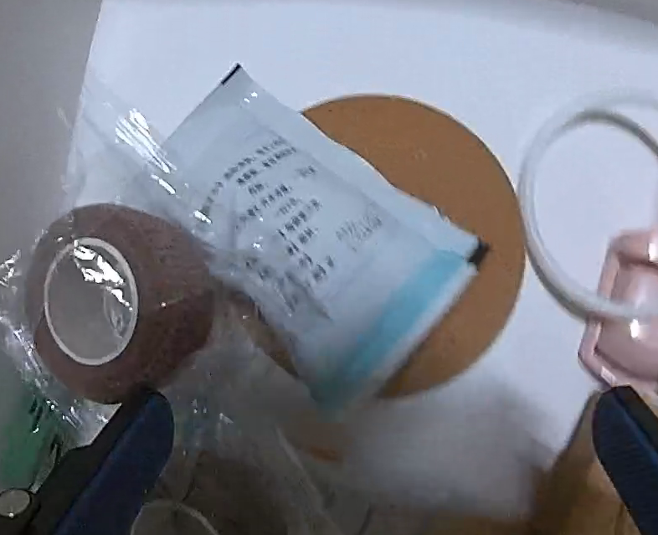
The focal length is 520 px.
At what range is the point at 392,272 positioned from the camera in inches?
5.50

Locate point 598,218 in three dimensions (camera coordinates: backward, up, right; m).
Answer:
(-0.170, 0.018, 0.099)

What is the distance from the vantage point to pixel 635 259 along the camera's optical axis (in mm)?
156

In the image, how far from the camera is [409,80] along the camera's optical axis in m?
0.171

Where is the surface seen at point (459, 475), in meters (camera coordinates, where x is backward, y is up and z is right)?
(-0.162, -0.072, 0.043)

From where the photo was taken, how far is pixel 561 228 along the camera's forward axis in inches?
6.65

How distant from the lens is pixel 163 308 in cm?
10.7

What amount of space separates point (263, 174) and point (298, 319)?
0.137 feet

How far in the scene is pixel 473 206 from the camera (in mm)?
162

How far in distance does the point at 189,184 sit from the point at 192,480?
0.313 feet

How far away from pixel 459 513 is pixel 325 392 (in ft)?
0.256

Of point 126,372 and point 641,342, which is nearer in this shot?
point 126,372

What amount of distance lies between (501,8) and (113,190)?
6.30 inches

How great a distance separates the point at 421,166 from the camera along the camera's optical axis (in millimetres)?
162

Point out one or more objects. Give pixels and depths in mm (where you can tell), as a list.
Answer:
- brown bandage roll (115, 301): 103 mm
- white ring (619, 208)
- round cork coaster (451, 192): 162 mm
- white sachet (317, 243): 135 mm

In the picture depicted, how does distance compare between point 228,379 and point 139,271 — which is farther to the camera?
point 228,379

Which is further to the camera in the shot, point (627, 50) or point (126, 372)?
point (627, 50)

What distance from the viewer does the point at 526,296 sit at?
6.59 inches
